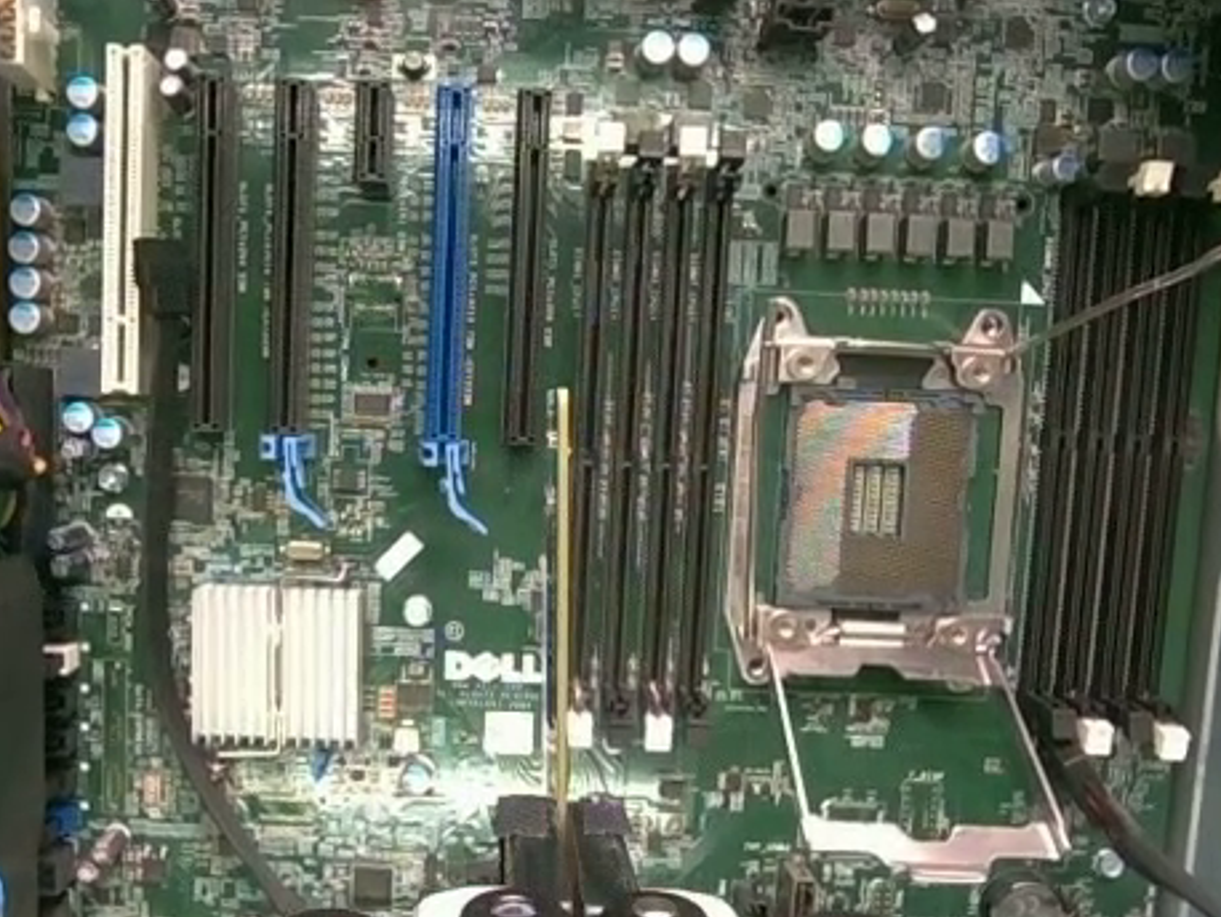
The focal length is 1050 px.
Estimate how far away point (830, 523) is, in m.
0.280
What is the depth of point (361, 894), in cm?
29.1
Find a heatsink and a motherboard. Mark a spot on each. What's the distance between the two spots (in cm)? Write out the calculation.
Heatsink: pixel (275, 646), depth: about 27.7 cm
Motherboard: pixel (633, 265), depth: about 27.3 cm
Offset across the image: about 13.7 cm
Depth offset = 27.7 - 27.3 = 0.4 cm
Straight-line distance = sqrt(offset across the image^2 + depth offset^2) = sqrt(13.7^2 + 0.4^2) = 13.7 cm
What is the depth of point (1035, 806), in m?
0.289
